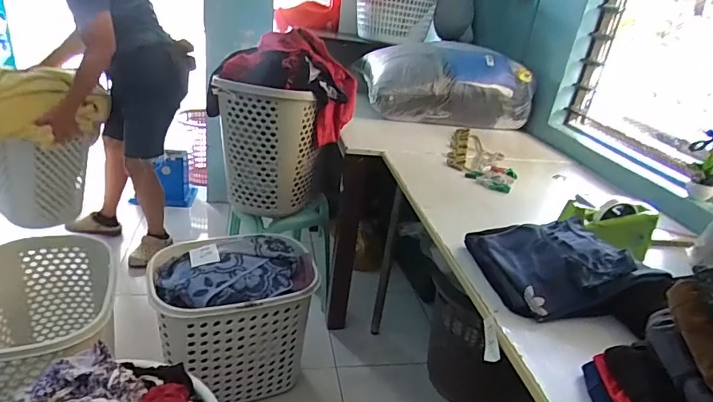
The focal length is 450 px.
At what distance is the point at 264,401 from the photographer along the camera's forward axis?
1329 millimetres

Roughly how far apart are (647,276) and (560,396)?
31.9cm

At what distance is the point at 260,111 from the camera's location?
1217 mm

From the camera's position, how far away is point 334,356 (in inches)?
59.98

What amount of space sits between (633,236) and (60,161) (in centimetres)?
163.5

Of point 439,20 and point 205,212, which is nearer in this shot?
point 439,20

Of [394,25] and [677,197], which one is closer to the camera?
[677,197]

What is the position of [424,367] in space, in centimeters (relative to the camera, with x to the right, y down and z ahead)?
(22.1, 54.2, 148.4)

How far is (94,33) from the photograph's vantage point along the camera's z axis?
1329mm

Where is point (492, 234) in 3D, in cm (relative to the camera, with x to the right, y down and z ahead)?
(24.8, 6.1, 83.2)

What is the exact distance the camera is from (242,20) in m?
1.825

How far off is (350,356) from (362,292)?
218 millimetres

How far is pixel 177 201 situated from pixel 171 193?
0.053m

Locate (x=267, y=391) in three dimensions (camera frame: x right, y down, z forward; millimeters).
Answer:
(-258, 548, 1310)

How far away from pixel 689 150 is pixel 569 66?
17.31 inches

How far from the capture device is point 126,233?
2.004 meters

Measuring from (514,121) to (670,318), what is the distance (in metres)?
1.147

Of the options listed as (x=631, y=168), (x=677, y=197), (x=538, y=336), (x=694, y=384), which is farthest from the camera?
(x=631, y=168)

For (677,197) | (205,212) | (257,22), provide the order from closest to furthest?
1. (677,197)
2. (257,22)
3. (205,212)

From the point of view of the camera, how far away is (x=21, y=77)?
137.2 centimetres

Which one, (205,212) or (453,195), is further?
(205,212)

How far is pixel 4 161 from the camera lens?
1.391 metres

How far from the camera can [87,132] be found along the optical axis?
1465mm
